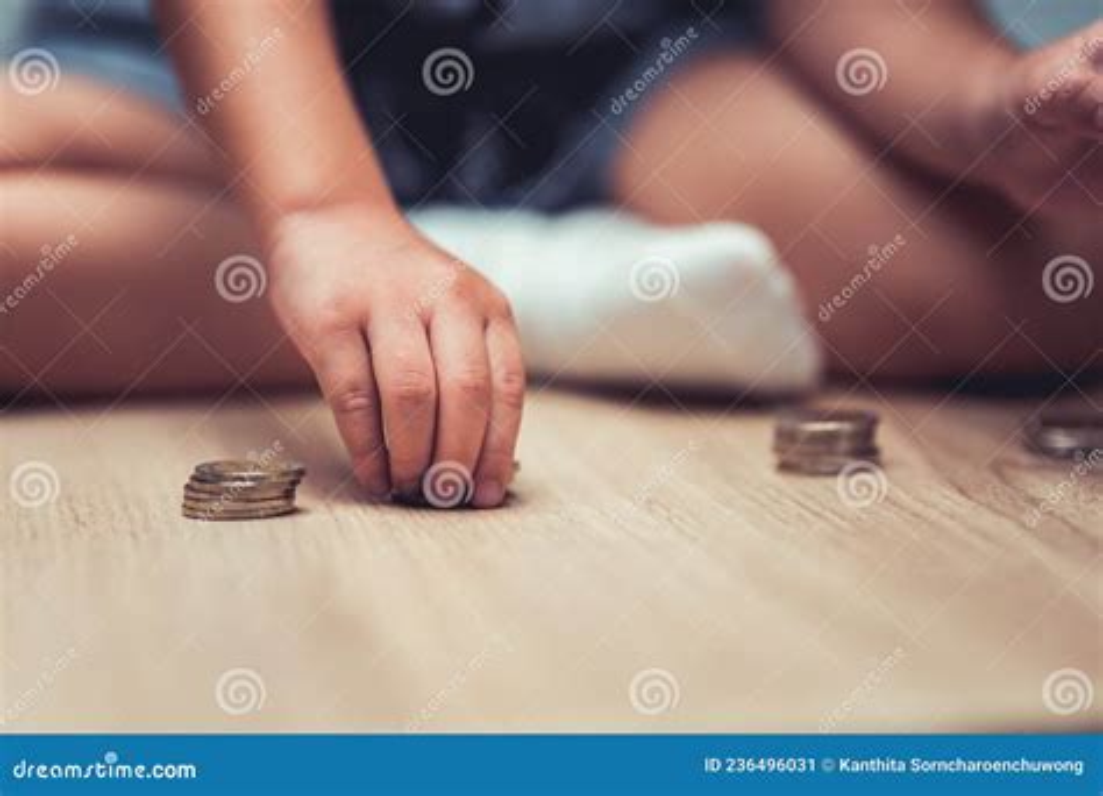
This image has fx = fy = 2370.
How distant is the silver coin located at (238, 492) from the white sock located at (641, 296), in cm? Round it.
roughly 18 centimetres
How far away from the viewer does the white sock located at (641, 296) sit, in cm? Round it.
roughly 69 centimetres
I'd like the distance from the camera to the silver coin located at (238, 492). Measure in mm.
roughly 548 millimetres
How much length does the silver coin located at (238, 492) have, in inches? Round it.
roughly 1 inch
